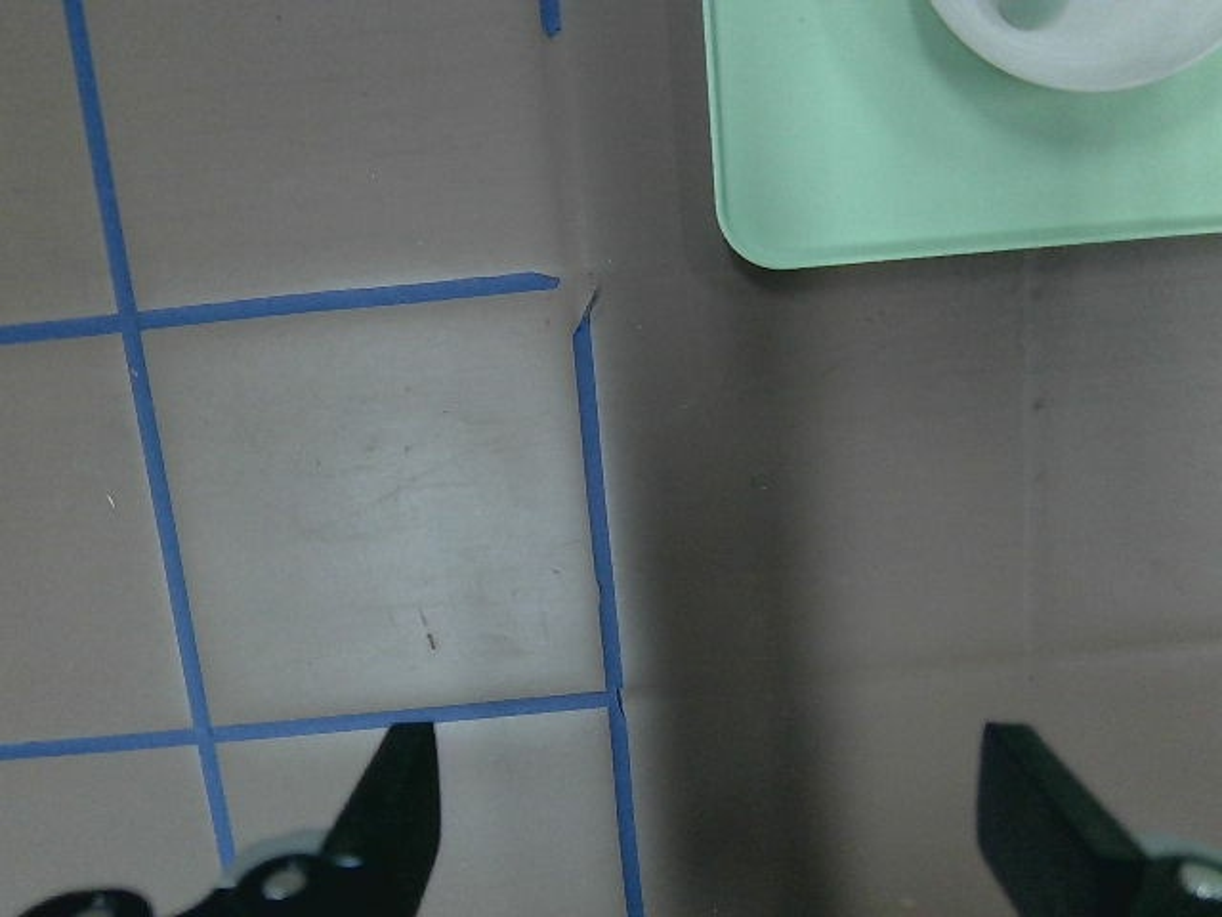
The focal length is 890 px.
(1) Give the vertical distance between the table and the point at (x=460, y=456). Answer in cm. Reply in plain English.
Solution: The point at (x=460, y=456) is 0.0 cm above the table.
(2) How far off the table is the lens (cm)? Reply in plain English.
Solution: The lens's height over the table is 48.7 cm.
